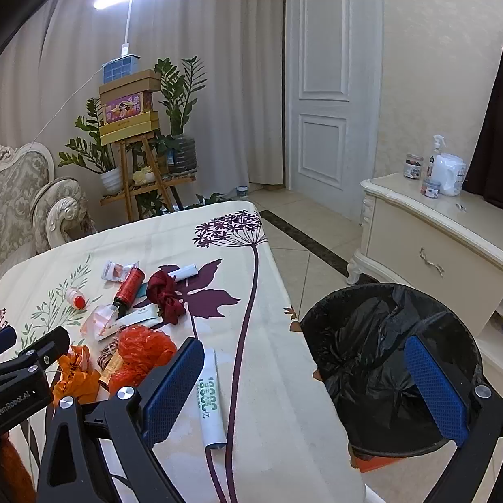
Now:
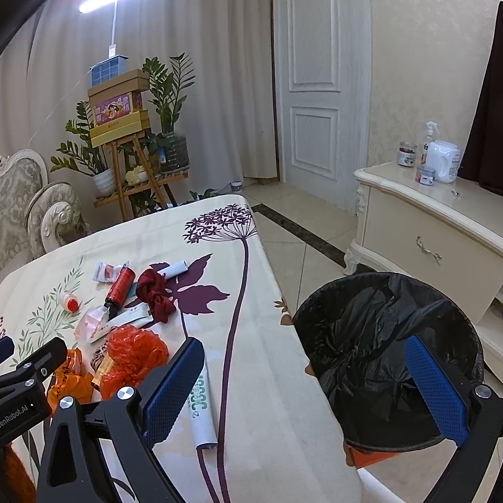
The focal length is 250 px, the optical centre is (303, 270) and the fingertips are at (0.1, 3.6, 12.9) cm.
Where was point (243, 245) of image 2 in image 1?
[253, 251]
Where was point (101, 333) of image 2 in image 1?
[110, 331]
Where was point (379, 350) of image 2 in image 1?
[381, 359]
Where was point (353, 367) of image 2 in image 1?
[355, 374]
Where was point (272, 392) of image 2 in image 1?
[281, 396]
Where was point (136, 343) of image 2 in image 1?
[148, 344]
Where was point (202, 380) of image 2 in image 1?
[212, 382]
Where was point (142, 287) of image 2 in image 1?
[152, 289]
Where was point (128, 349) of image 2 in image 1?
[140, 349]
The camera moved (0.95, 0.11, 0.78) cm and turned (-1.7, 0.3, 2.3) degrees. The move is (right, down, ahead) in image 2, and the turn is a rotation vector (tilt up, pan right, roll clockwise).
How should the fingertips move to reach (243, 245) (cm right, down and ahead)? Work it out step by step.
Same point in image 1: (253, 251)
Lens distortion: small
With the camera's turn undone = (253, 251) rotated by (1.7, -0.3, -2.3) degrees = (251, 246)
Parallax in x = 251 - 243 = 8 px, too small to triangulate
Depth: about 32.6 cm
Right of the camera: about -8.0 cm
Down from the camera: about -3.4 cm
From the fingertips = (right, down, depth) - fingertips = (-8.0, -3.4, 32.6) - (0.1, 3.6, 12.9) = (-8.1, -7.0, 19.7) cm
Between the fingers? no
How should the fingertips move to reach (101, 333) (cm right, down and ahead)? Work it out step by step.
Same point in image 1: (110, 331)
Lens distortion: too large to triangulate
Depth: about 19.1 cm
Right of the camera: about -21.1 cm
Down from the camera: about 6.6 cm
From the fingertips = (right, down, depth) - fingertips = (-21.1, 6.6, 19.1) - (0.1, 3.6, 12.9) = (-21.2, 3.0, 6.2) cm
Between the fingers? no
